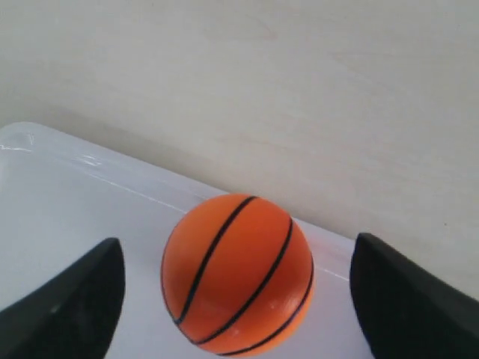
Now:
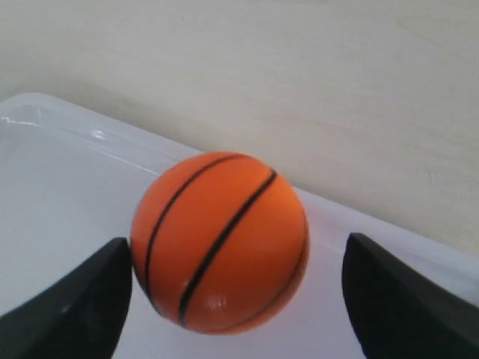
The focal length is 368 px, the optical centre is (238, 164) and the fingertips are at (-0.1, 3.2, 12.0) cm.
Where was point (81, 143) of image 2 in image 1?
[76, 168]
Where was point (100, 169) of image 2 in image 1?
[93, 191]
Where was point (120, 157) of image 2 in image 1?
[111, 181]
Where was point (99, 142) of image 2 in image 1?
[93, 168]
